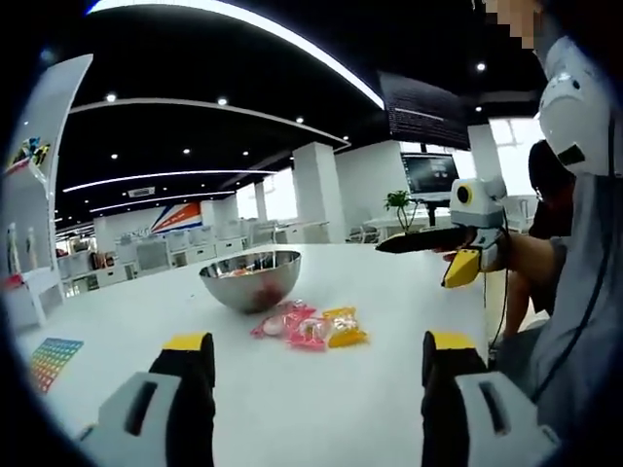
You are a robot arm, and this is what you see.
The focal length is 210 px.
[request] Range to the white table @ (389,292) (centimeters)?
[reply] 36.4
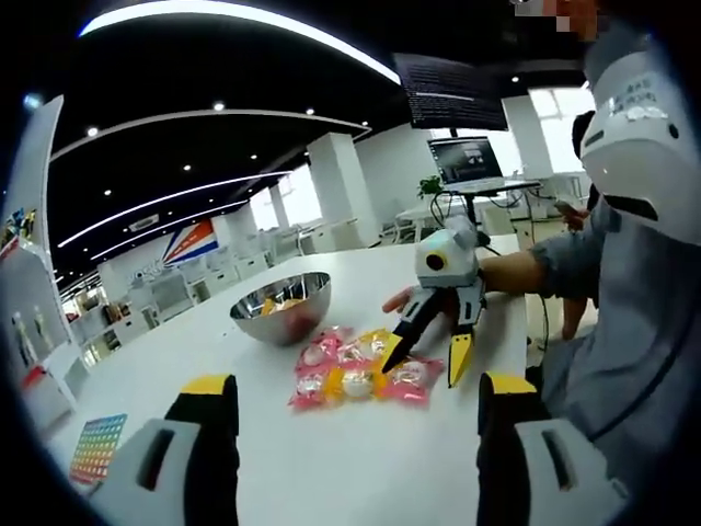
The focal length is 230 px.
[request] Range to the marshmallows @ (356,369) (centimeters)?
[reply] 26.5
